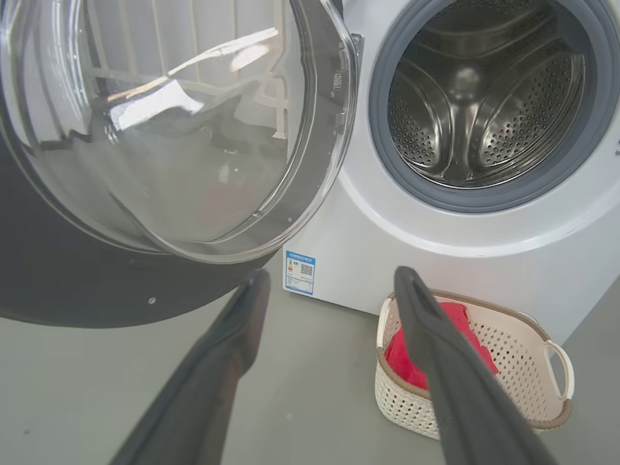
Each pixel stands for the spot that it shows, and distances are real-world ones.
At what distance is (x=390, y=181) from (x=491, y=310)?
0.321 meters

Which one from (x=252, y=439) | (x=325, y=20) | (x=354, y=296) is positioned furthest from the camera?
(x=354, y=296)

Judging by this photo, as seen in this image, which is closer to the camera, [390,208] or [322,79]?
[322,79]

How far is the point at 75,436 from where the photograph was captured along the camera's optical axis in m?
0.466

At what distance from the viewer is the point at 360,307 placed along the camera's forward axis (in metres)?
0.699

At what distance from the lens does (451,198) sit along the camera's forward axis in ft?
1.764

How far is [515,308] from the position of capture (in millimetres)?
562

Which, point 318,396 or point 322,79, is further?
point 318,396

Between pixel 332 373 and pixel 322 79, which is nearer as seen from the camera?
pixel 322 79

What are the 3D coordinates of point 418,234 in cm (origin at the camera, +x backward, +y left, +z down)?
(-58.6, -20.9, 0.4)

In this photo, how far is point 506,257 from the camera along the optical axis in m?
0.525

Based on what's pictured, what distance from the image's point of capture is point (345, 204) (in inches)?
24.64

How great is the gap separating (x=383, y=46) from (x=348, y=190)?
0.803ft

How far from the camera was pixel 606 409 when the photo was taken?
0.571 meters

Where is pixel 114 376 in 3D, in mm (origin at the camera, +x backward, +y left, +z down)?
(-543, 340, 252)

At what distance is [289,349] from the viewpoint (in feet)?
2.028

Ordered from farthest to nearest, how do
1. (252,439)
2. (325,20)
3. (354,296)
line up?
(354,296), (252,439), (325,20)

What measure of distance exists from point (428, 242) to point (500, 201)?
0.143 metres

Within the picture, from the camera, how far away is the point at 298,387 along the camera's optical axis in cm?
55.8

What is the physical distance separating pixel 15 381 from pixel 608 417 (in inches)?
44.25

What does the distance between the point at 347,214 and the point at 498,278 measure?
0.311 metres

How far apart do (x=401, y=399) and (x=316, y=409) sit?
150 mm

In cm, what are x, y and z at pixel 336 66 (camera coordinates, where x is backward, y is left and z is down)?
(-36.8, -3.1, -19.5)
